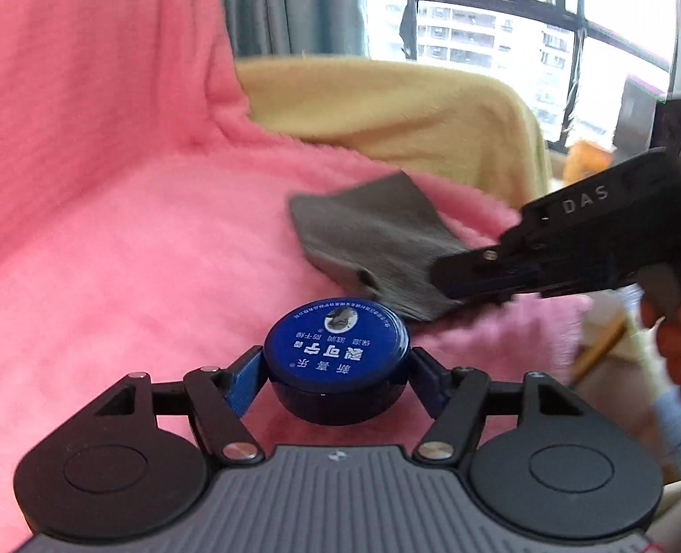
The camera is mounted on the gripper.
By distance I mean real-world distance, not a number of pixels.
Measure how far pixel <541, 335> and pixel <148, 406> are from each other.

I'd say 0.198 metres.

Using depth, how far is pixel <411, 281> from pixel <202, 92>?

Roughly 0.454 metres in a straight line.

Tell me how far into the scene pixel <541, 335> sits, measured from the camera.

Approximately 0.171 metres.

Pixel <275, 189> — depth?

The depth is 0.345 metres.

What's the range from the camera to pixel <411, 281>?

Its depth is about 0.212 metres.

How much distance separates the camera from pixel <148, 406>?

Pixel <148, 406> sits about 0.070 metres away.

